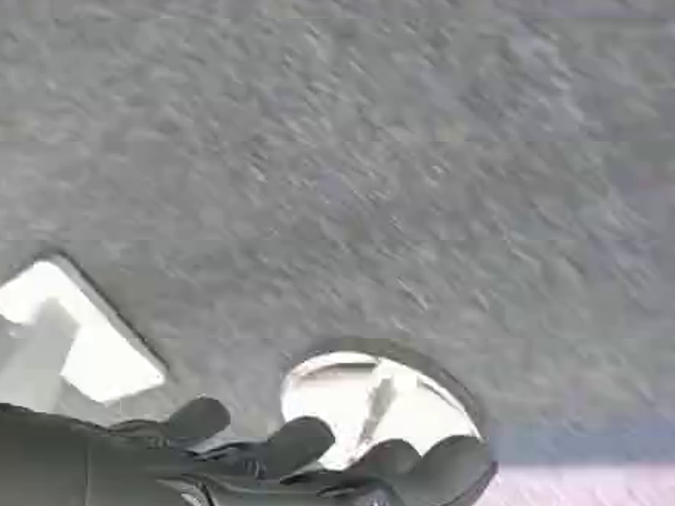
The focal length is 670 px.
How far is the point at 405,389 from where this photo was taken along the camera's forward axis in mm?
1076

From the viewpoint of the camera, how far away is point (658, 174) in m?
0.758

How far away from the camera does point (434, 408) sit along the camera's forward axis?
107.0 cm

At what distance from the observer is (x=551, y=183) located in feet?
2.639

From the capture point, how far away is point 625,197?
78.6 cm

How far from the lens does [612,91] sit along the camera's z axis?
2.379 ft
